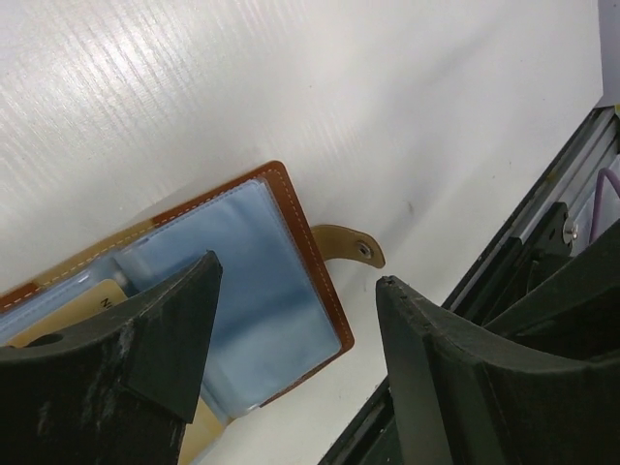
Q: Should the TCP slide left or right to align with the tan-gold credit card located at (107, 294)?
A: left
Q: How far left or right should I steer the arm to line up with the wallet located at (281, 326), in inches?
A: left by 0.3in
